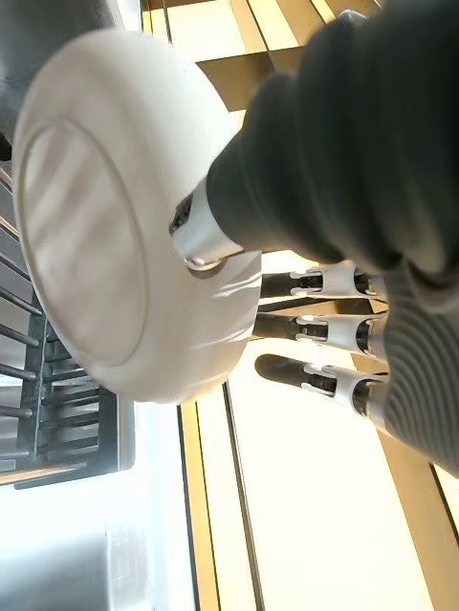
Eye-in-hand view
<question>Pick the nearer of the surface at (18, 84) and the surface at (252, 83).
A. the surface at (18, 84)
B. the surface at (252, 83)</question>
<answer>A.</answer>
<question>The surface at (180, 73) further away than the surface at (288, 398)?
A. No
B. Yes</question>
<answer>A.</answer>
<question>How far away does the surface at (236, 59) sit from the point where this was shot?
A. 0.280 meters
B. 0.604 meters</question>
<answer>B.</answer>
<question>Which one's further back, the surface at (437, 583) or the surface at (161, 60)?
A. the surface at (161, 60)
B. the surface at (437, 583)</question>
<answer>B.</answer>
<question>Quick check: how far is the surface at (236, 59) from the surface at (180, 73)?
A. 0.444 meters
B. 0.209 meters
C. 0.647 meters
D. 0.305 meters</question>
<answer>C.</answer>
